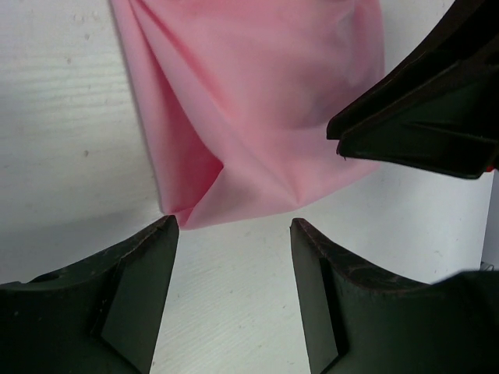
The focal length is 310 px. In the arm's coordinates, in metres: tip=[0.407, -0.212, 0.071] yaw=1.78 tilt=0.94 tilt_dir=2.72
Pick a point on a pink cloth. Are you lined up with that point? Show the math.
Pink cloth: pixel (242, 82)
Spot straight below the gripper: (196, 210)
Error right in the picture ≈ 0.030 m
Error up in the picture ≈ 0.073 m
Picture right, in the arm's axes = (cos(yaw), sin(yaw)) = (cos(1.78), sin(1.78)) = (-0.208, 0.978)
Picture up, in the arm's axes = (-sin(yaw), cos(yaw)) = (-0.978, -0.208)
Move = error right * picture right + error up * picture up = 0.030 * (-0.208, 0.978) + 0.073 * (-0.978, -0.208) = (-0.078, 0.014) m
New position = tip + move = (0.407, -0.212) + (-0.078, 0.014) = (0.329, -0.198) m
Length of the move = sqrt((-0.078)^2 + 0.014^2) = 0.079 m
Lined up (within 0.02 m)? 0.079 >= 0.02, so no
